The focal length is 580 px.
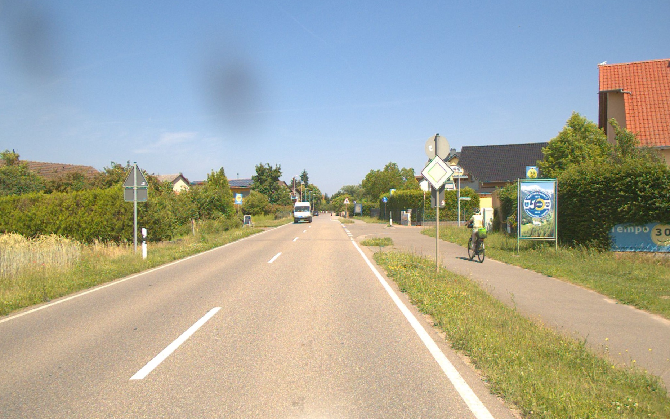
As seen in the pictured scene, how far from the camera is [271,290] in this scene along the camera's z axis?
11289 millimetres

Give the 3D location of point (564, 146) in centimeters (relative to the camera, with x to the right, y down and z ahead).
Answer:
(1042, -273, 2634)

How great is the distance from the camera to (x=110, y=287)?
12379 mm

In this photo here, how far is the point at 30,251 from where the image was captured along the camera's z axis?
51.5ft

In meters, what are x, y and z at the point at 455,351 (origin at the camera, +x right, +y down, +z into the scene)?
(1.33, 1.50, 6.42)

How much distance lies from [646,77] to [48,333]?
3434cm

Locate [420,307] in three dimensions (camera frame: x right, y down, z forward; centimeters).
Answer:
(139, 151, 946)

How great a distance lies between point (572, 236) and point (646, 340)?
49.1 feet

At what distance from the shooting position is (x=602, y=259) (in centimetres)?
2005

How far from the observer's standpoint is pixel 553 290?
13605mm

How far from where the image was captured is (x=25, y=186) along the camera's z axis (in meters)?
37.6

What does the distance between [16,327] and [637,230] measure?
19917 mm

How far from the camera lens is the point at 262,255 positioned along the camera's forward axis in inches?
798

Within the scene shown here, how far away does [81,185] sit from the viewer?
112 ft

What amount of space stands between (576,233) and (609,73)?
53.0 feet

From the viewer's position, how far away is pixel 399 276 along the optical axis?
13.2m

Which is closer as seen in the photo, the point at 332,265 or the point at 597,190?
the point at 332,265

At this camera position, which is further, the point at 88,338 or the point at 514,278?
the point at 514,278

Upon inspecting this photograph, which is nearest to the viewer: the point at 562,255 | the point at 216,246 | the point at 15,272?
the point at 15,272

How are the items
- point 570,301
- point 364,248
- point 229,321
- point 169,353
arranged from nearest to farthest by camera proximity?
point 169,353
point 229,321
point 570,301
point 364,248

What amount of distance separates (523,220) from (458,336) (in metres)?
16.6

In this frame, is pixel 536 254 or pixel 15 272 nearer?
pixel 15 272

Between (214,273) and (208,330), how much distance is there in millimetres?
7287
